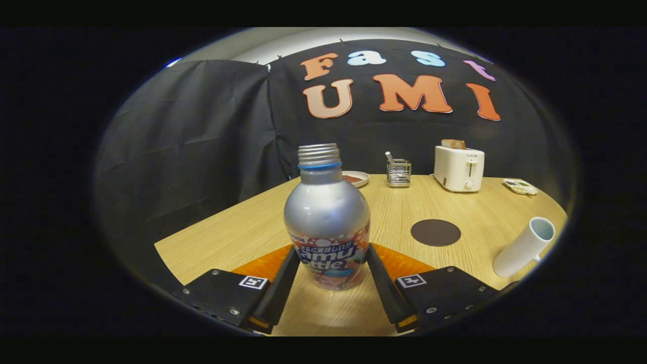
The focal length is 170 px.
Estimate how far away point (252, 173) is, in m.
1.064
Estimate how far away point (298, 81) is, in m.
0.902
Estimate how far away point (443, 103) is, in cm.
55.6
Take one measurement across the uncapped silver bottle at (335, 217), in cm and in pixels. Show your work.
Real span ≈ 6.2 cm
Edge pixels: (284, 217), (370, 217)
Apparent span = 370 - 284 = 86 px
